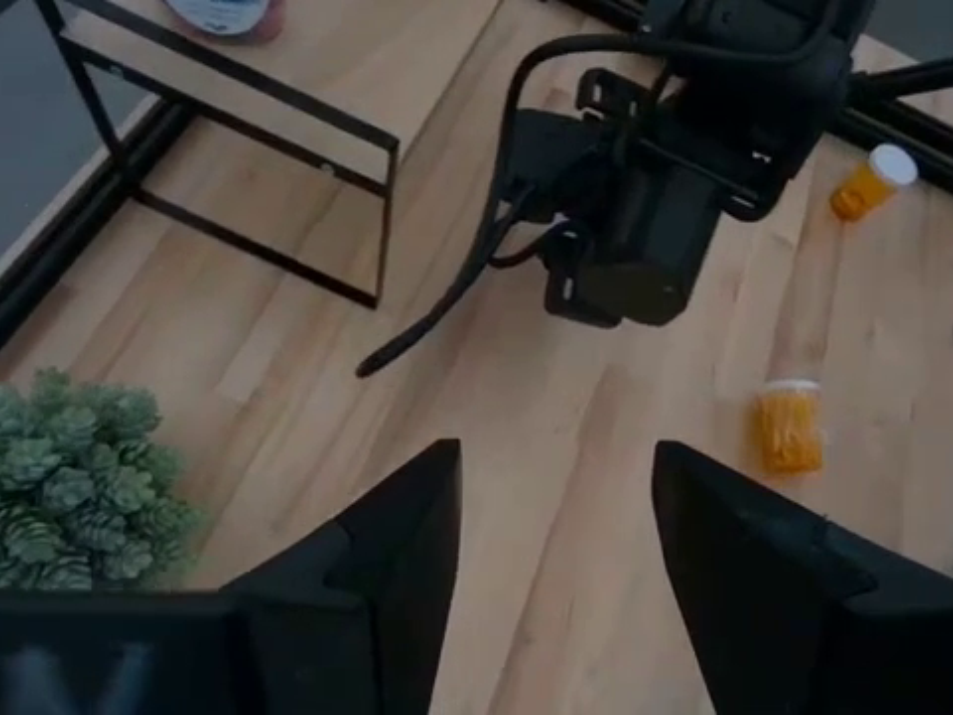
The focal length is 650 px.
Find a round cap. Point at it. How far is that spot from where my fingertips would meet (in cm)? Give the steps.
Where the fingertips would meet: at (568, 476), depth ≈ 11.0 cm
Round cap: at (894, 167), depth ≈ 59.8 cm
Ahead = object depth − fingertip depth = 59.8 − 11.0 = 48.8 cm
Right of the fingertips ≈ 35.2 cm
Down from the fingertips ≈ -20.3 cm
Total distance = √(ahead² + right² + down²) = √(48.8² + 35.2² + (-20.3)²) = 63.5 cm
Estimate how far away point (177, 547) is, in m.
0.317
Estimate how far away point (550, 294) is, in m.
0.427
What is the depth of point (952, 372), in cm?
60.7
